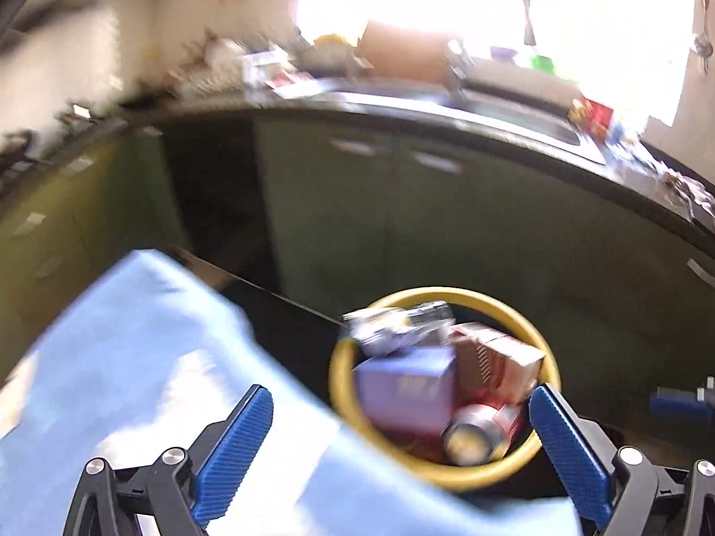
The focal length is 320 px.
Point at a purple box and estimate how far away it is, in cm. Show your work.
Location: (407, 391)
Opposite edges: (358, 393), (455, 390)
Size in pixels = sqrt((455 - 358)**2 + (393 - 390)**2) = 97 px
Actual size ~ 9.0 cm
Distance from the camera = focal length * actual size / size in pixels = 320 * 9.0 / 97 = 29.7 cm
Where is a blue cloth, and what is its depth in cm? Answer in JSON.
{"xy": [151, 358], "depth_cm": 23.3}
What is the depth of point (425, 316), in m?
0.338
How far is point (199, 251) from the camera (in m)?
1.264
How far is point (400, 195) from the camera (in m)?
0.670
